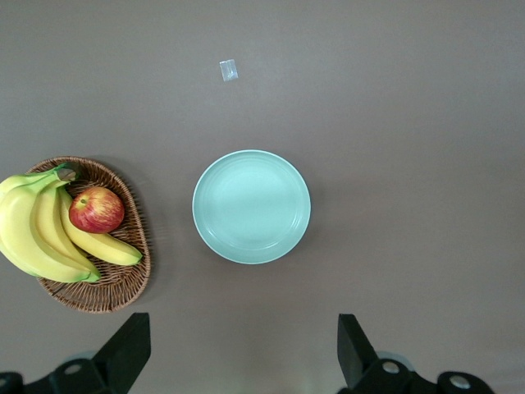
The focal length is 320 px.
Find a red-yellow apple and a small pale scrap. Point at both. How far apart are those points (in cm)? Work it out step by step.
Red-yellow apple: pixel (97, 208), depth ≈ 48.2 cm
Small pale scrap: pixel (228, 69), depth ≈ 50.7 cm
Gap across the image ≈ 29.7 cm
Depth gap = 50.7 - 48.2 = 2.5 cm
Total distance = sqrt(gap across the image^2 + depth gap^2) = sqrt(29.7^2 + 2.5^2) = 29.8 cm
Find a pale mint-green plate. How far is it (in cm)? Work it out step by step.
Location: (250, 196)
Opposite edges: (193, 207), (310, 207)
Size in pixels = 310 - 193 = 117 px
Physical size ≈ 19.7 cm
Depth = focal length * physical size / size in pixels = 320 * 19.7 / 117 = 53.9 cm
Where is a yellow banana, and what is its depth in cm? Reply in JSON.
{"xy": [104, 246], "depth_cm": 51.8}
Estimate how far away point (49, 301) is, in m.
0.60
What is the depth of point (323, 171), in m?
0.55
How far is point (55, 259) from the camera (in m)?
0.47
